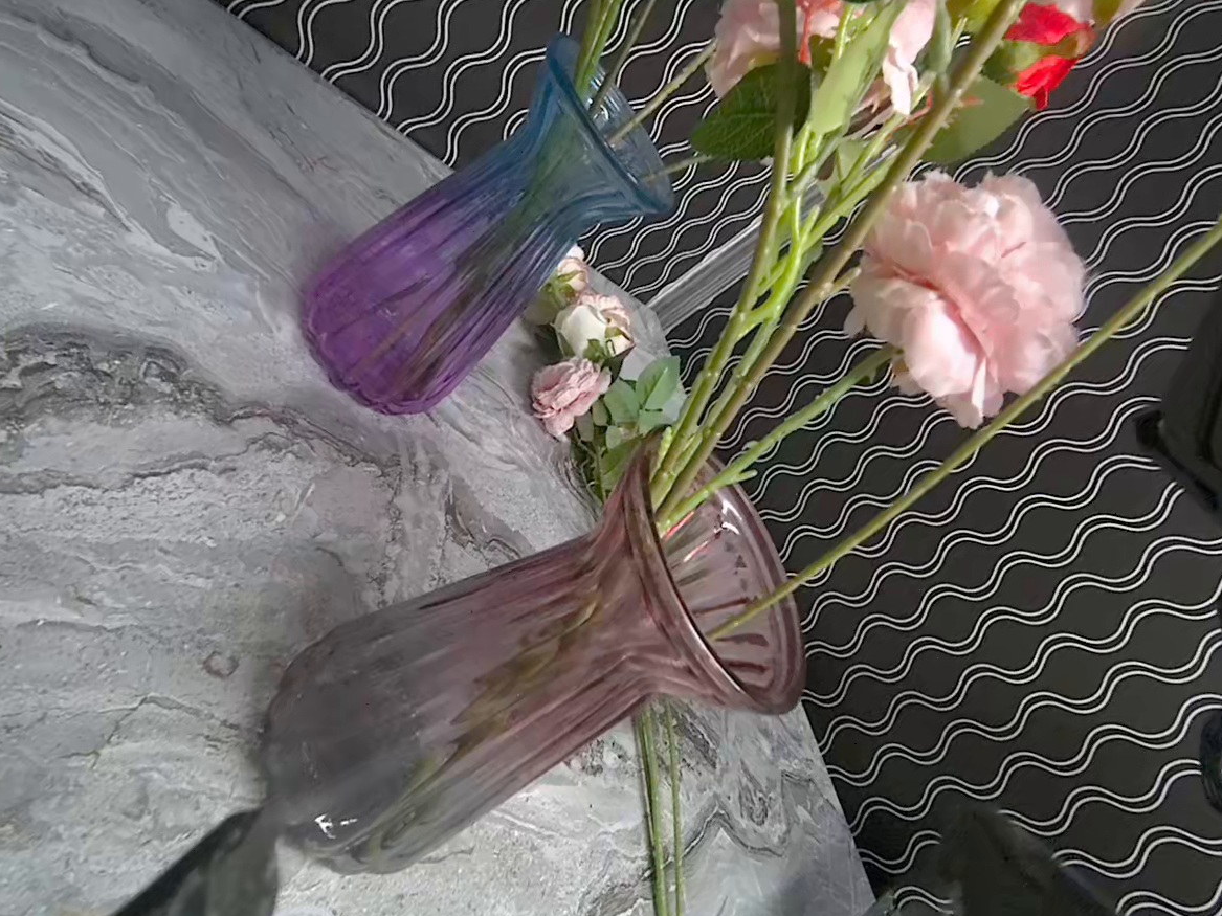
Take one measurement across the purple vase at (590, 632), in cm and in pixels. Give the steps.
Physical span ≈ 22.1 cm
Edge pixels: (264, 765), (777, 556)
Span in the image = √((777 − 264)² + (765 − 556)²) = 554 px
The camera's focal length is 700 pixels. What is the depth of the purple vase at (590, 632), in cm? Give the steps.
Depth = focal length × physical span / span in the image = 700 × 22.1 / 554 = 27.9 cm
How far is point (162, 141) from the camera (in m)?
0.412
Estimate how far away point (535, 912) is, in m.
0.368
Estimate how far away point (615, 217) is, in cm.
37.5
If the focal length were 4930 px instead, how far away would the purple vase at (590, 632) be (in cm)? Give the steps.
Depth = focal length × physical span / span in the image = 4930 × 22.1 / 554 = 196.7 cm
